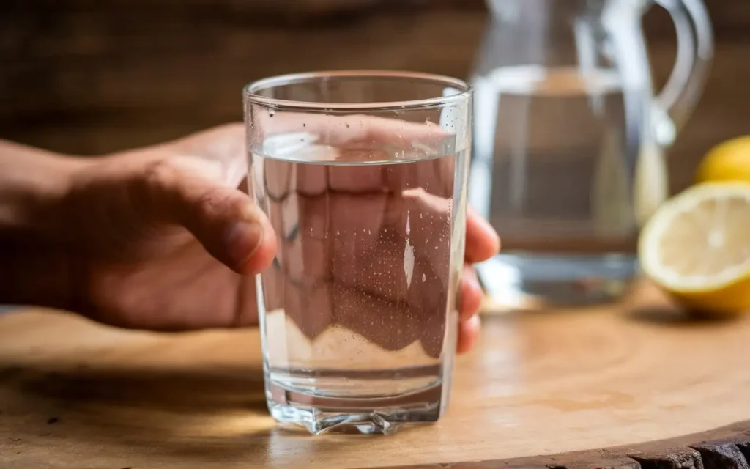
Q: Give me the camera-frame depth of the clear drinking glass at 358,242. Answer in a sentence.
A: That's 48.4 cm.
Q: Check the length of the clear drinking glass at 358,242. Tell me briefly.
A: Somewhere around 12.4 cm.
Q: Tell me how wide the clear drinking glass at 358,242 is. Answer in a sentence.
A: I'd say 6.5 cm.
